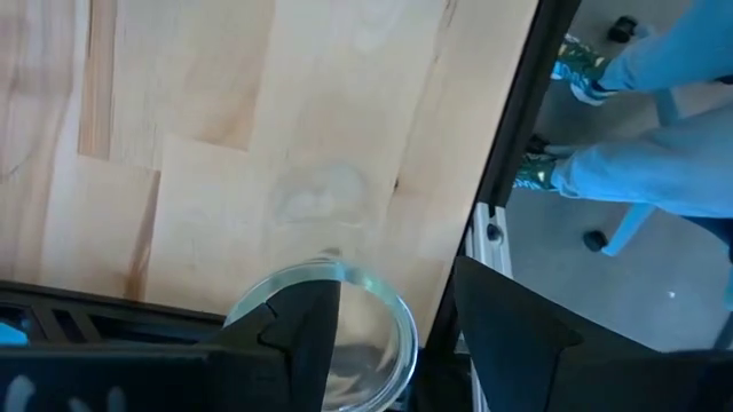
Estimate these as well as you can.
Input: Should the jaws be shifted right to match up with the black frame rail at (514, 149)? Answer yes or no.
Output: Yes
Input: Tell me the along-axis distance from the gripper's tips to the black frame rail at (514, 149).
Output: About 132 millimeters
